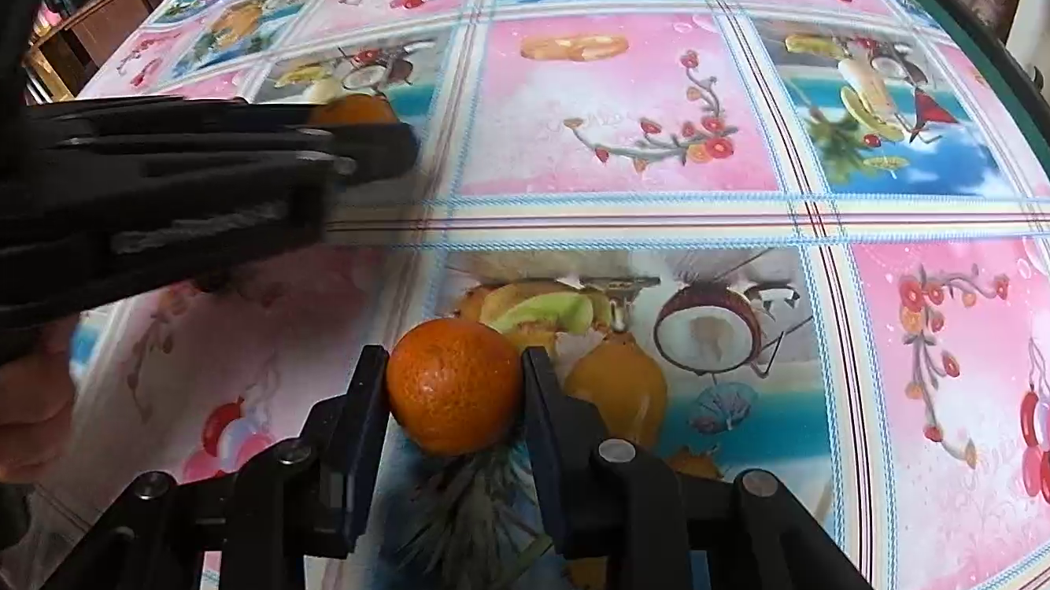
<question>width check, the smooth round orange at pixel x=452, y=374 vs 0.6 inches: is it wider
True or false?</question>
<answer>True.</answer>
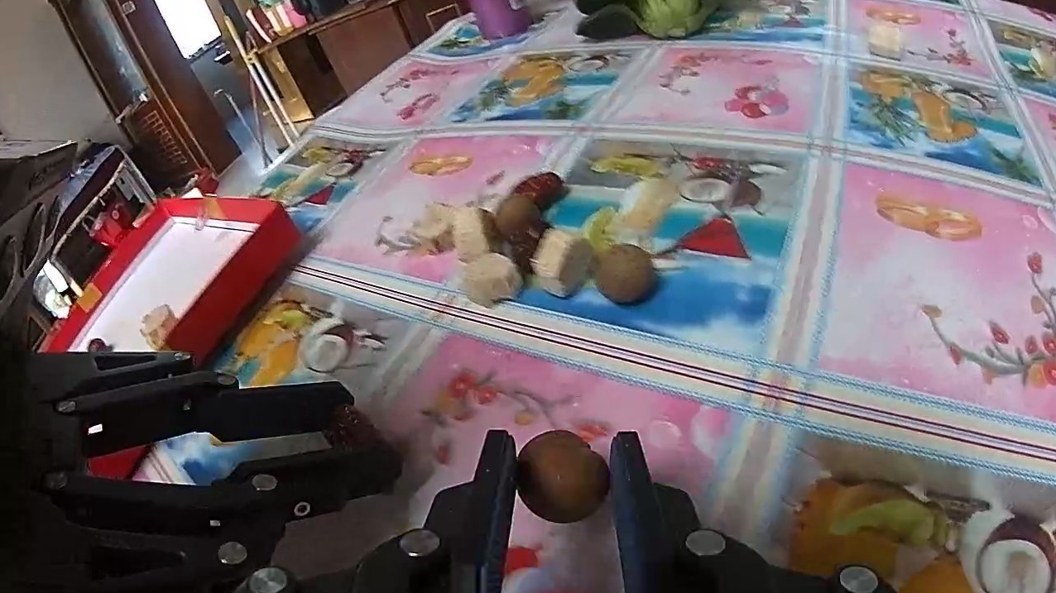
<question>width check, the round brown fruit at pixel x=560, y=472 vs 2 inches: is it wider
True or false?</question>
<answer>False.</answer>
